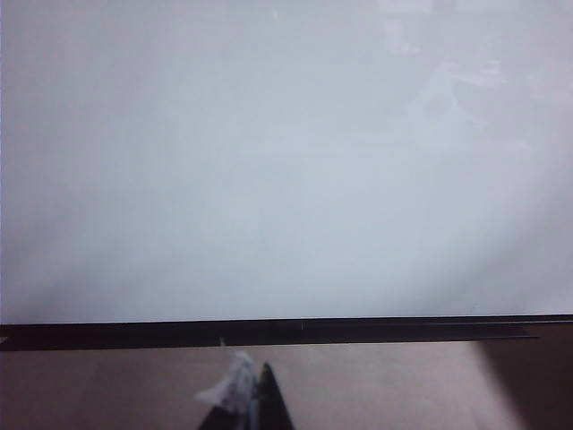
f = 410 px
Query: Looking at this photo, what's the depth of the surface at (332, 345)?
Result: 45.5 cm
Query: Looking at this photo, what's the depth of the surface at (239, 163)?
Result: 39.2 cm
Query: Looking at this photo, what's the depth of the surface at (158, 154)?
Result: 38.4 cm
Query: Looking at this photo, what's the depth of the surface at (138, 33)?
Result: 34.0 cm
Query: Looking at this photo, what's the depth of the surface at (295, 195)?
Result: 41.1 cm
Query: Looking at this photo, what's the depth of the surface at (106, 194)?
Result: 39.7 cm
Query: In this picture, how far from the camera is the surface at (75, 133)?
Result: 37.1 cm
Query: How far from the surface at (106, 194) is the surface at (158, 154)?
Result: 6.8 cm
